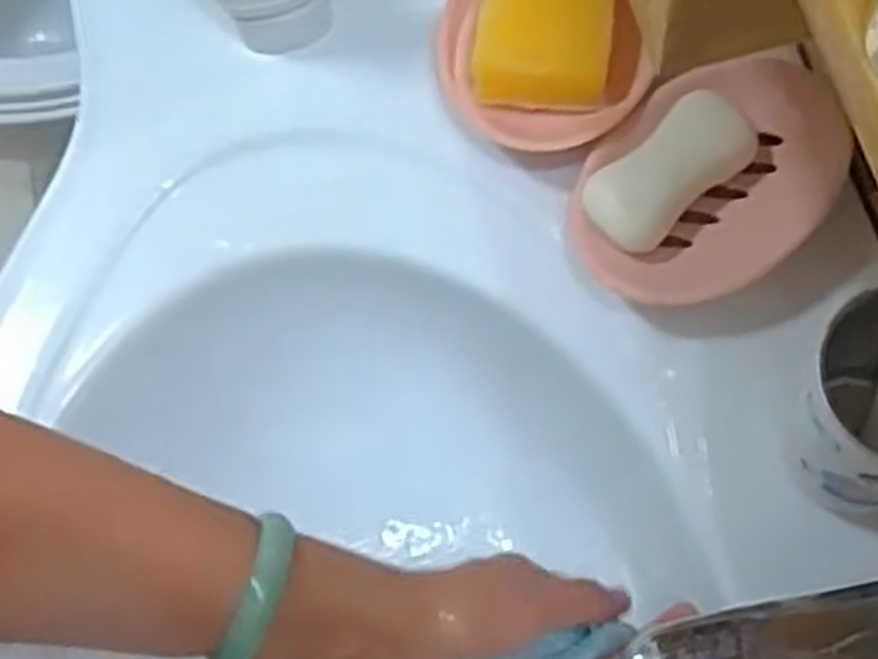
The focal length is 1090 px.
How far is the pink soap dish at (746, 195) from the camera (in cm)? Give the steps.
Edge pixels: (602, 287), (823, 78)
True size: about 15.5 cm
Size in the image = sqrt((823 - 602)^2 + (287 - 78)^2) = 304 px
Depth = focal length * true size / size in the image = 1090 * 15.5 / 304 = 55.6 cm
